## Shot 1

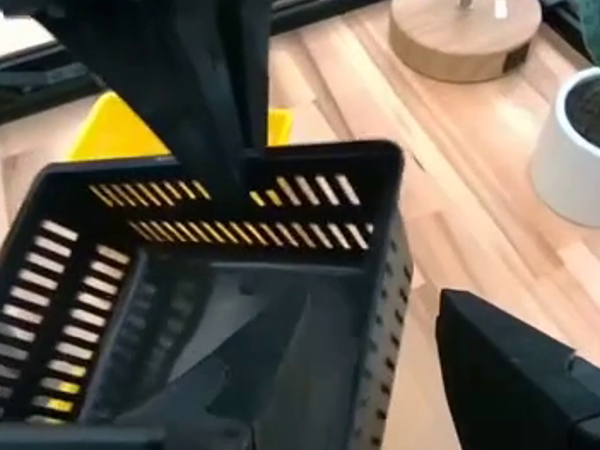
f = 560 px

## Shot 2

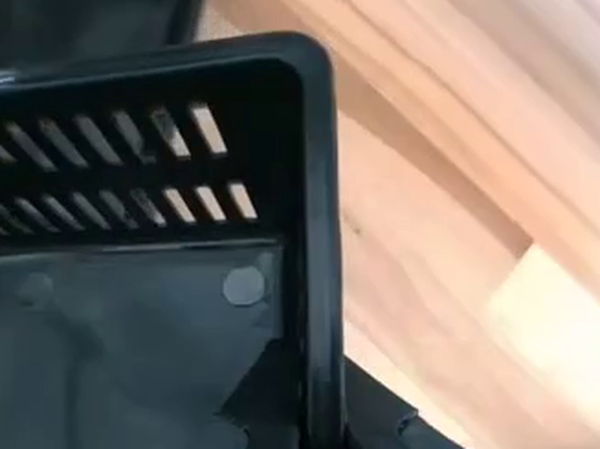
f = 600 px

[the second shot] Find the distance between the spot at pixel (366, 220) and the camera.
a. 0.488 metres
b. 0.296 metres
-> b.
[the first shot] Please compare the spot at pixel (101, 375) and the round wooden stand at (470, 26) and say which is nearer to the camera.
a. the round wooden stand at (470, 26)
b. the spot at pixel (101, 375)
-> b.
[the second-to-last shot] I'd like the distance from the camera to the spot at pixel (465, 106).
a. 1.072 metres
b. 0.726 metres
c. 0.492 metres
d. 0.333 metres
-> c.
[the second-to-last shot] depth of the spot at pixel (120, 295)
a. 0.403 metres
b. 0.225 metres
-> b.
